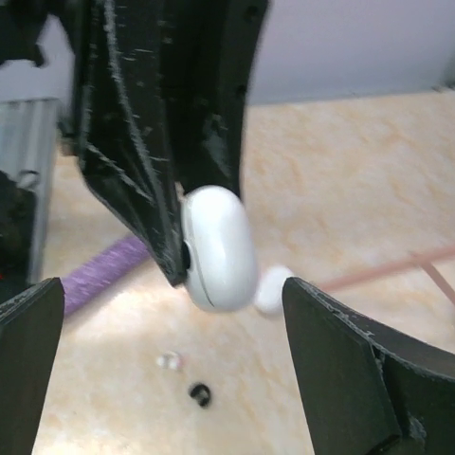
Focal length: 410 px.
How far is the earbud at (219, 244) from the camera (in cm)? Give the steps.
True size ≈ 5.2 cm
Edges: (217, 187), (223, 311)
Apparent size = √((223 − 217)² + (311 − 187)²) = 124 px
Distance = focal length × true size ÷ apparent size = 410 × 5.2 ÷ 124 = 17.2 cm
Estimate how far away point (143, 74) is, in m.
0.16
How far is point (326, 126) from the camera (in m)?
0.67
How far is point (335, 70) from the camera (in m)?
0.73
